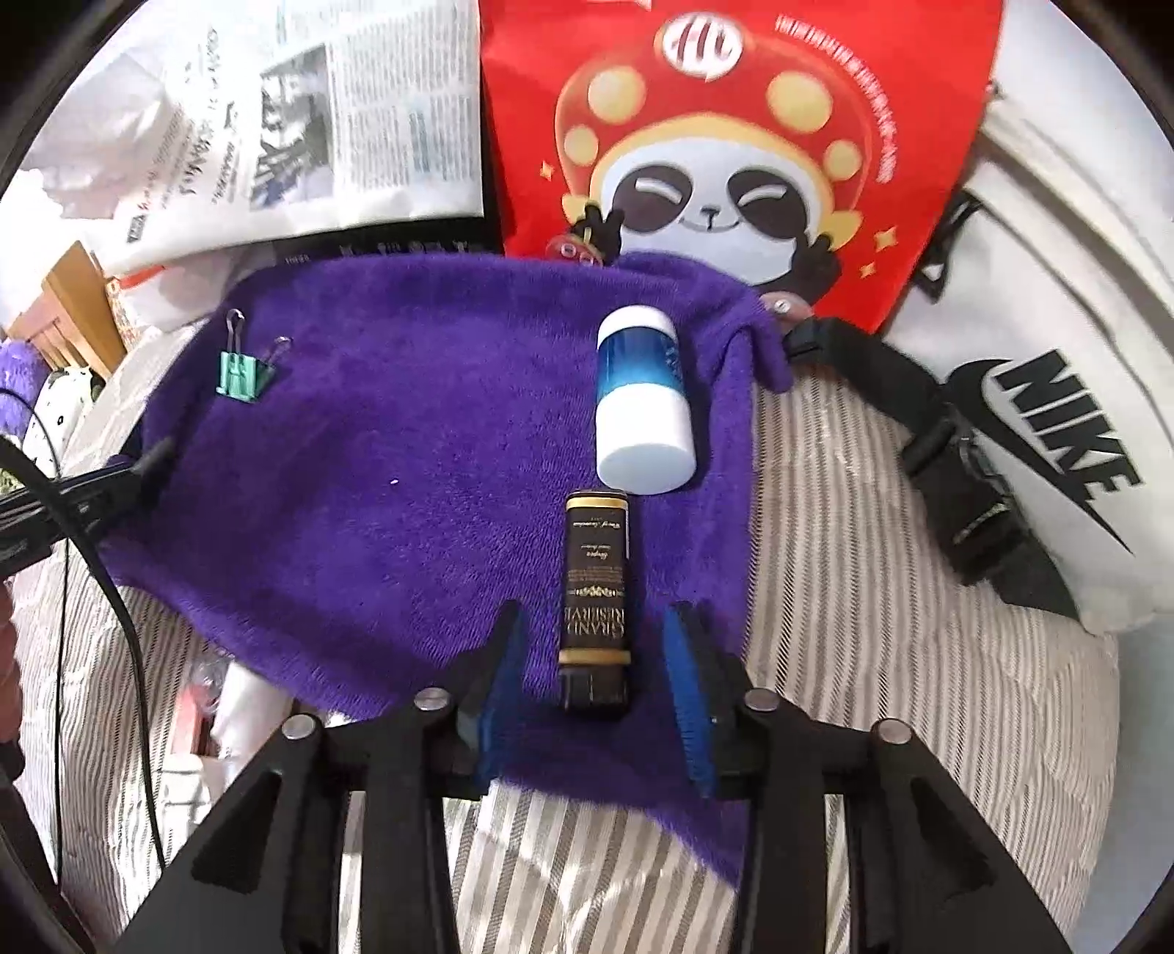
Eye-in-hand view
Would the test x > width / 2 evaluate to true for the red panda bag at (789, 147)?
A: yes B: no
A
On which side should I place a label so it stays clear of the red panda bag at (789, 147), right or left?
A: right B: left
B
